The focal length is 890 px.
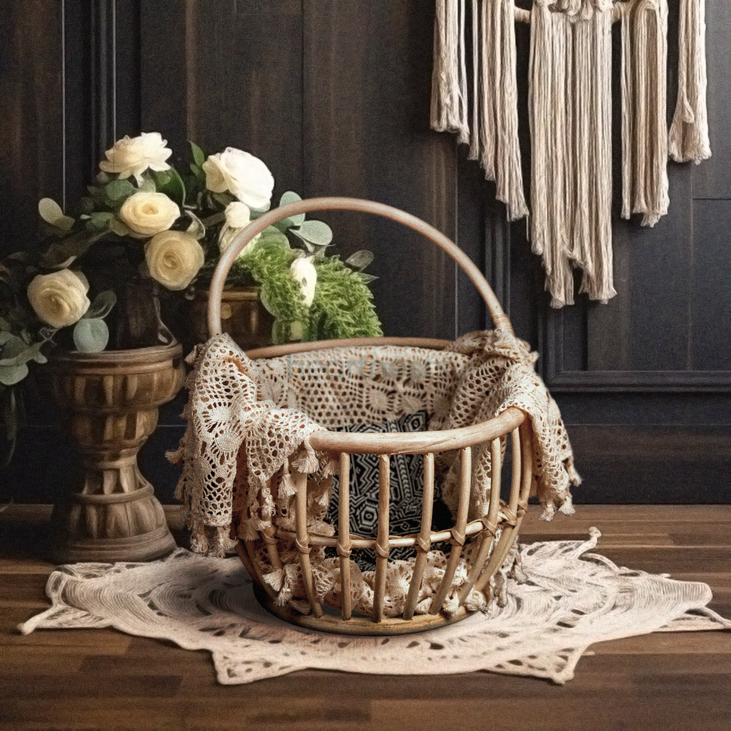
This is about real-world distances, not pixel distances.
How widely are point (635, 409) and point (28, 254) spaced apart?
147cm

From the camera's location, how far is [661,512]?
7.00ft

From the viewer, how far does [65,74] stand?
2.14 meters

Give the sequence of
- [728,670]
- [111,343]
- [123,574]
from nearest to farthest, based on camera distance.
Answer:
[728,670] → [123,574] → [111,343]

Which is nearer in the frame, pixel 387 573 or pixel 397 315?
pixel 387 573

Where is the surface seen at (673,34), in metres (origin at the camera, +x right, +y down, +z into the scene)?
(0.73, -0.79, 2.11)

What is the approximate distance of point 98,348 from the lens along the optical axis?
1739 millimetres

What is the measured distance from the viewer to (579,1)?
2.06 m

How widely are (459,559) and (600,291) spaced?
99cm

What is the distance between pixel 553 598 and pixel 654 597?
183 mm

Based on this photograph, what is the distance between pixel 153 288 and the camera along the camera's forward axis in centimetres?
186

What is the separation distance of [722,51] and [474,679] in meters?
1.62

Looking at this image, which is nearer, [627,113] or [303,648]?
[303,648]

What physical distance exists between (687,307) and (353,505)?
1.01 m

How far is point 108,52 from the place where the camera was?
213 cm

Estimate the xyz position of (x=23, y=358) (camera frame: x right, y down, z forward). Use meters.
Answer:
(-0.67, -0.01, 1.75)

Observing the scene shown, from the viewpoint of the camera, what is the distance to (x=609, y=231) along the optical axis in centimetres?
211

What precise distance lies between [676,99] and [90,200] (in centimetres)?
137

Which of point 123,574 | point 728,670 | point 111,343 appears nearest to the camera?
point 728,670

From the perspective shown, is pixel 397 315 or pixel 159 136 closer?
pixel 159 136

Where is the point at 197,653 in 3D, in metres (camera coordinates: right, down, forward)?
(-0.26, 0.44, 1.37)

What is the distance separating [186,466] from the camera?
4.70 feet

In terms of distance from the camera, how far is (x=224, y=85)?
2.15m
